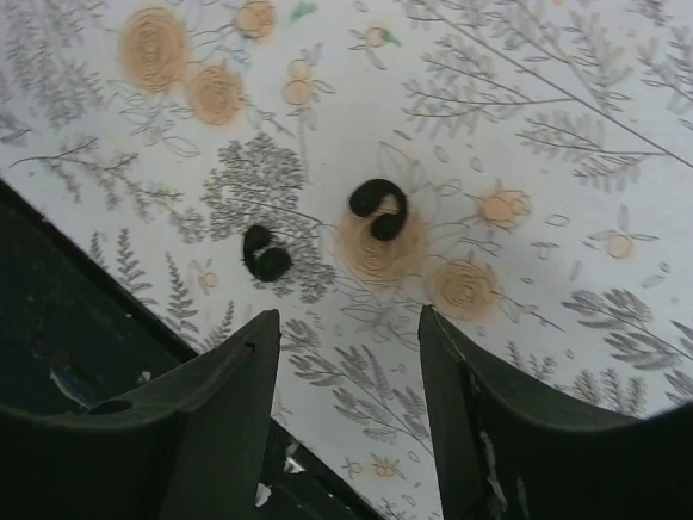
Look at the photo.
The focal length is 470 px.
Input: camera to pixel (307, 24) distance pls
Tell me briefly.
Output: Pixel (307, 24) is at a depth of 206 millimeters.
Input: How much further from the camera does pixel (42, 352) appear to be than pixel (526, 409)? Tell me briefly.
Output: Depth-wise, pixel (42, 352) exceeds pixel (526, 409) by 211 millimeters.
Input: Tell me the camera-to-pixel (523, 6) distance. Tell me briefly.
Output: The range from the camera to pixel (523, 6) is 181 millimeters.
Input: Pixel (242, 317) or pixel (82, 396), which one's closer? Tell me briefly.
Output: Of the two, pixel (82, 396) and pixel (242, 317), the one nearest the camera is pixel (242, 317).
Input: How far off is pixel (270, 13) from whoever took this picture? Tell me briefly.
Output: Pixel (270, 13) is at a depth of 210 millimeters.
